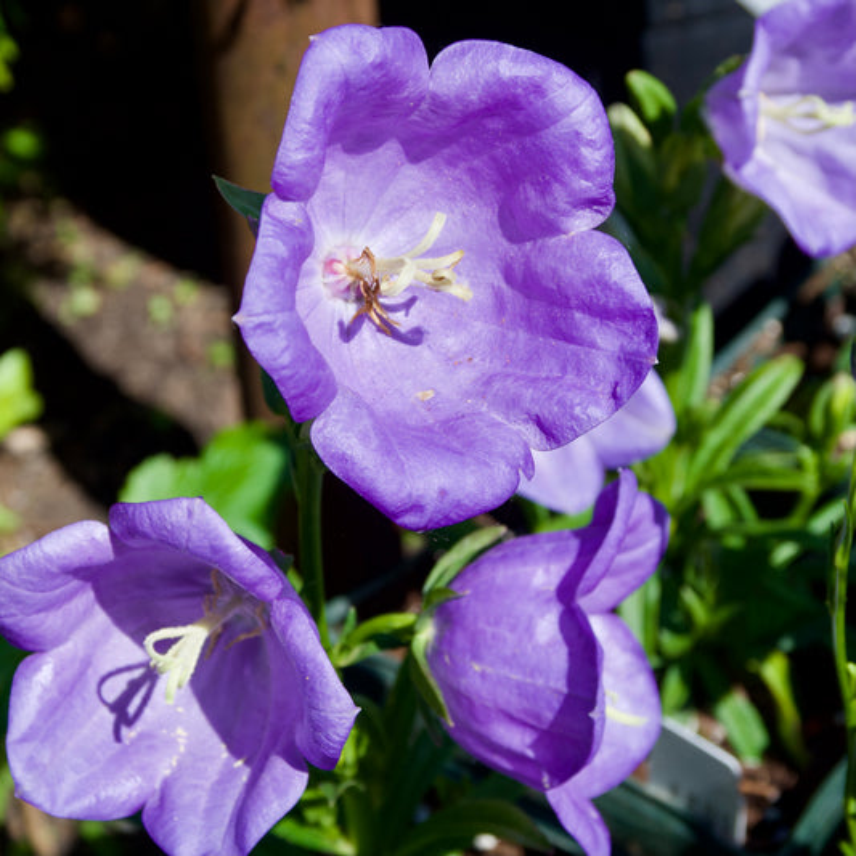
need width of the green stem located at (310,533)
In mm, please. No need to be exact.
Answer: Approximately 3 mm.
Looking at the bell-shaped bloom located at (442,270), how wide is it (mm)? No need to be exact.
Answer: Approximately 61 mm.
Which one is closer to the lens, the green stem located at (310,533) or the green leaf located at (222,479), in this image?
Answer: The green stem.
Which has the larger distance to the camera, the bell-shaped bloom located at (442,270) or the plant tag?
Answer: The plant tag.
